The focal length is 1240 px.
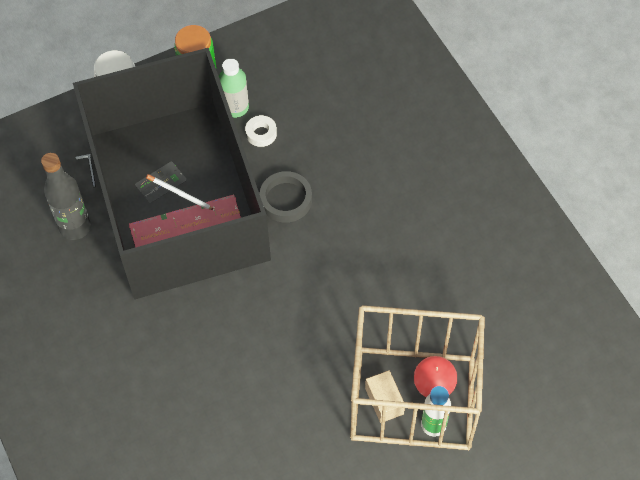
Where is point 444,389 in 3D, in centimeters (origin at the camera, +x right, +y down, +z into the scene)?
(20.3, 24.4, 202.8)

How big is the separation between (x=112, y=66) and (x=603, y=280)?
1.001 m

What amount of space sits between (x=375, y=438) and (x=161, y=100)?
784 millimetres

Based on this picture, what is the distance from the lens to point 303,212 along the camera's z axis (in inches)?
91.92

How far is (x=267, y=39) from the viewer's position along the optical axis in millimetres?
2550

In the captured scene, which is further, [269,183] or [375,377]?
[269,183]

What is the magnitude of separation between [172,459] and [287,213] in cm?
50.7

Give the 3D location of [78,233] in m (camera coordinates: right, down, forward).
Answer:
(-0.449, -0.012, 2.313)

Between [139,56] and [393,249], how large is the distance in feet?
5.255

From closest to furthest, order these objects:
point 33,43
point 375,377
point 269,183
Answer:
point 375,377, point 269,183, point 33,43

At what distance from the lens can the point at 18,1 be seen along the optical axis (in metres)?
3.762

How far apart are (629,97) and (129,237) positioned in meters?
1.800

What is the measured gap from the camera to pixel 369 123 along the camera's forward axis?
2447 mm

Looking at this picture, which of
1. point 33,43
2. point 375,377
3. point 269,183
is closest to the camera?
point 375,377

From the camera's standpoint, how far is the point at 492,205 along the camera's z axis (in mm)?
2354

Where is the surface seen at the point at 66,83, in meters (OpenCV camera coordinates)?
(-0.736, -0.454, 3.613)

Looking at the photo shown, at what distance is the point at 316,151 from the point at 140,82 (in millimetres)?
361

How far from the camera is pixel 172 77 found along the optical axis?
2361mm

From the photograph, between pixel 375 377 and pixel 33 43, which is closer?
pixel 375 377

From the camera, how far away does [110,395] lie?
2178 millimetres

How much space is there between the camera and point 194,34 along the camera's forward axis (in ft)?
7.760

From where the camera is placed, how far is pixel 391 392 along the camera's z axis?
2.125 m
